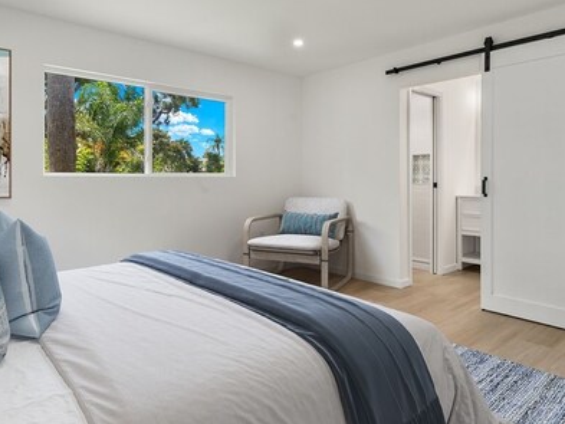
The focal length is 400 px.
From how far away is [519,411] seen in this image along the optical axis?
2.01 m

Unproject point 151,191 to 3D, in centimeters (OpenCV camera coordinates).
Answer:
(-122, -20, 380)

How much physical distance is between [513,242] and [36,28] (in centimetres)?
416

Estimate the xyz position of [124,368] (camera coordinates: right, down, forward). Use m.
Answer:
(-0.43, 0.42, 1.14)

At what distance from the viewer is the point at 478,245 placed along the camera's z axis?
510cm

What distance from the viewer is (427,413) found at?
1427 millimetres

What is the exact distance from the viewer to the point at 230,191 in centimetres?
438

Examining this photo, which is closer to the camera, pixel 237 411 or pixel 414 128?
pixel 237 411

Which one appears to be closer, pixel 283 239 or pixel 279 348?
pixel 279 348

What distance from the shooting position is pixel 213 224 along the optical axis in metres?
4.25

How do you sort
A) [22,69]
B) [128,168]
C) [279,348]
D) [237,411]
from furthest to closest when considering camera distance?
[128,168]
[22,69]
[279,348]
[237,411]

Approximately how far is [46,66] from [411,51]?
10.7ft

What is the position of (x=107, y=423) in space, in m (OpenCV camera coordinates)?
(-0.38, 0.46, 0.93)

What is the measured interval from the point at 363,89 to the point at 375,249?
175 cm

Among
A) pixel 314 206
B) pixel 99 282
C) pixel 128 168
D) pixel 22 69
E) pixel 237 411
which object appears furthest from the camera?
pixel 314 206

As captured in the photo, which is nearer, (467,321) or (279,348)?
(279,348)

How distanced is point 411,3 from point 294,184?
263 cm

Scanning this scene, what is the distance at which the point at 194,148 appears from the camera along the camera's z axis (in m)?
4.21

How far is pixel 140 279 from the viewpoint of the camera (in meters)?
2.12

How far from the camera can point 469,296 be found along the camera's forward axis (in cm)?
391

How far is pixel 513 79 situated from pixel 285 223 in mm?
2604

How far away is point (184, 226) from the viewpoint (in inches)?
159

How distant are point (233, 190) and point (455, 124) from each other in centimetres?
287
